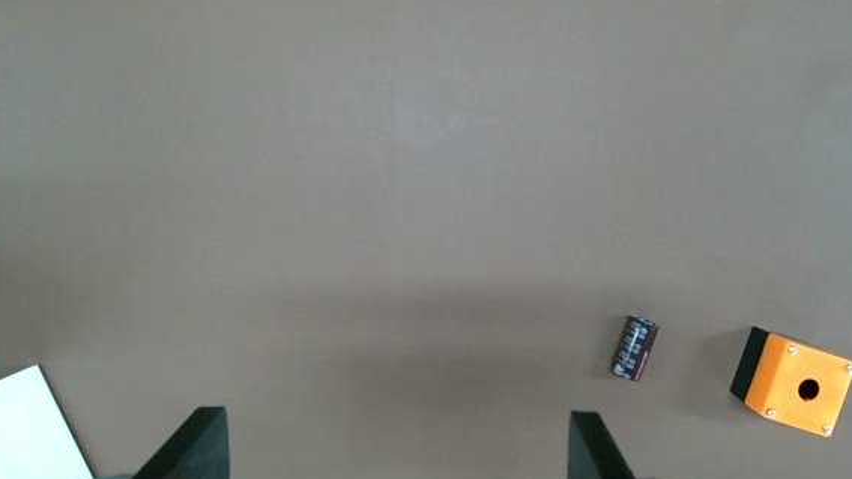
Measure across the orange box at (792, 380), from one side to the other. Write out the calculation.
Physical span ~ 7.9 cm
Edge pixels: (778, 420), (805, 344)
Span in pixels = sqrt((805 - 778)**2 + (420 - 344)**2) = 81 px
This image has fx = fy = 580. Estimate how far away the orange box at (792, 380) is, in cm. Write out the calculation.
Distance = focal length * physical span / span in pixels = 580 * 7.9 / 81 = 56.6 cm
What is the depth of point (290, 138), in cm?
60.1
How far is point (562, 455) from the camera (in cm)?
62.4
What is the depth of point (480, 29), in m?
0.594
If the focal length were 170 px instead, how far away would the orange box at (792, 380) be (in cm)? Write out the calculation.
Distance = focal length * physical span / span in pixels = 170 * 7.9 / 81 = 16.6 cm
